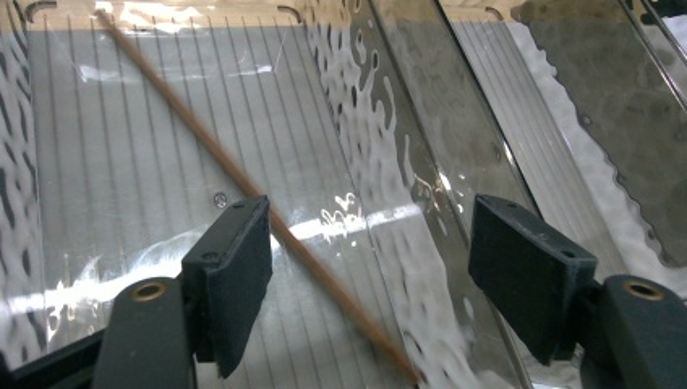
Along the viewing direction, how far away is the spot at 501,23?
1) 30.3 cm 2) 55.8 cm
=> 1) 30.3 cm
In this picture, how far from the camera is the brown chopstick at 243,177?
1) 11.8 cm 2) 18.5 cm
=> 2) 18.5 cm
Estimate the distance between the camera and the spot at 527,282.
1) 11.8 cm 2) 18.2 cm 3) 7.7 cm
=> 3) 7.7 cm
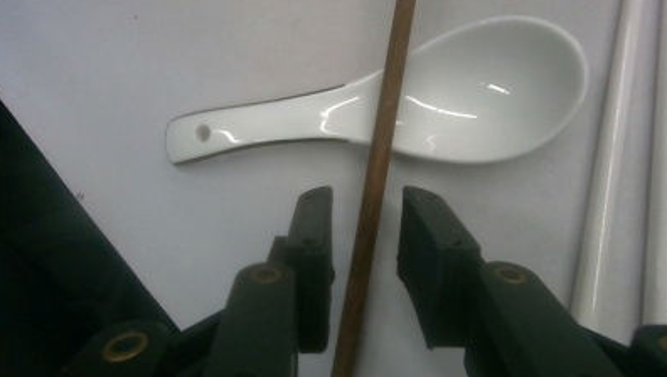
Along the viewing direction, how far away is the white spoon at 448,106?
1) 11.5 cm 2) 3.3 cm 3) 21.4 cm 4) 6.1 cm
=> 1) 11.5 cm
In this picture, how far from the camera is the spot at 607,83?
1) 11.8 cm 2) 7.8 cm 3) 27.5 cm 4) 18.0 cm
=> 1) 11.8 cm
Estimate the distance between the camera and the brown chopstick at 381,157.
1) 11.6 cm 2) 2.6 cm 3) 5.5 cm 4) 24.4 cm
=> 1) 11.6 cm
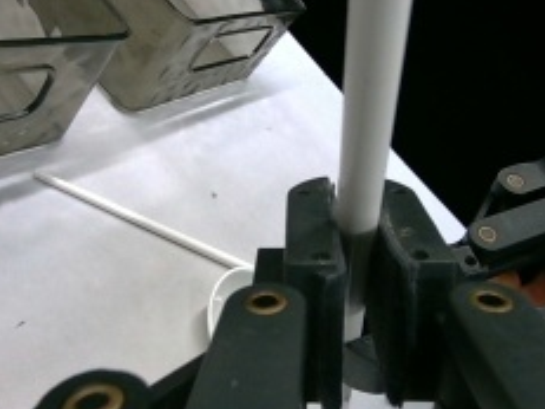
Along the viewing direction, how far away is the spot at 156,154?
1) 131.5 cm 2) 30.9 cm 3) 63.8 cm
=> 2) 30.9 cm
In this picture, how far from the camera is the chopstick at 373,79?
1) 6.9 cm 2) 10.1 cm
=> 1) 6.9 cm
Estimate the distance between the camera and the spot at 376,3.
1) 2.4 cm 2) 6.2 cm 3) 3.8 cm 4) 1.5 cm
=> 2) 6.2 cm
